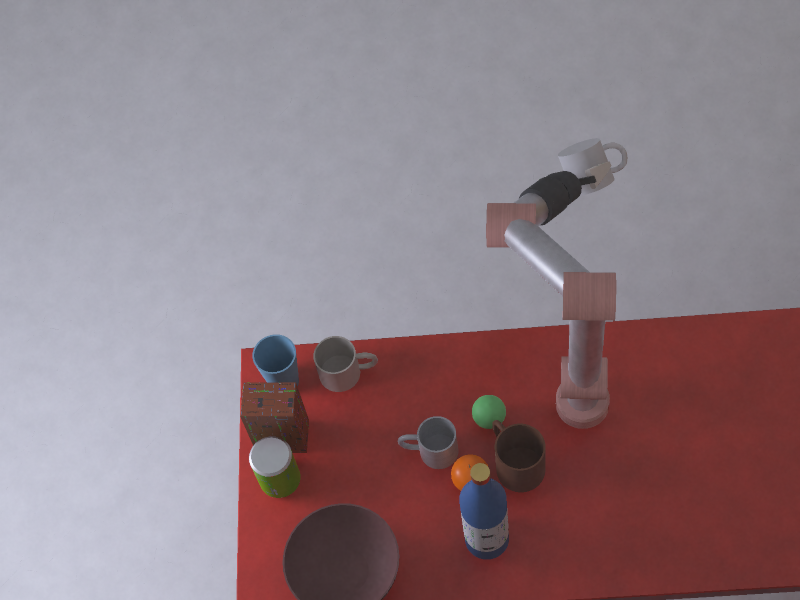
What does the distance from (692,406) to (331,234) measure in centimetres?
143.6

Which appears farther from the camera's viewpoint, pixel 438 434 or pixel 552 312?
pixel 552 312

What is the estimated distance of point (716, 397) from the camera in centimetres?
256.2

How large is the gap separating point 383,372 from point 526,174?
1.295 metres

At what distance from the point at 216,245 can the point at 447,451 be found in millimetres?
1464

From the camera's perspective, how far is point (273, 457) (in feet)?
8.073

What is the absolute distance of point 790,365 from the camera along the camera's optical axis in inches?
101.54

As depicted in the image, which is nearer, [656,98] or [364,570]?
[364,570]

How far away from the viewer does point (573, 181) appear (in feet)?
7.904

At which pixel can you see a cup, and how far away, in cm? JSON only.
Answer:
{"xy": [276, 359], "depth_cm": 263.2}

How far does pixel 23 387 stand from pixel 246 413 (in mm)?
1357

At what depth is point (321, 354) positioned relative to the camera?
2.628 metres

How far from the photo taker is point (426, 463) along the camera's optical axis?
254.1 centimetres

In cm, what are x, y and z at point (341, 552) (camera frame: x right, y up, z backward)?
(-10.1, -43.6, -247.9)

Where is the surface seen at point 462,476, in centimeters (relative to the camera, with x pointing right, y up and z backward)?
(10.7, -30.3, -247.0)

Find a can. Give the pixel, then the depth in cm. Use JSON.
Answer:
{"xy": [275, 467], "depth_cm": 245.1}

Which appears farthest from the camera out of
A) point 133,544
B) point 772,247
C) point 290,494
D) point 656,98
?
point 656,98

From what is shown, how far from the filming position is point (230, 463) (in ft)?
11.378

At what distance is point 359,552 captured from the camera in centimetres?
247.6
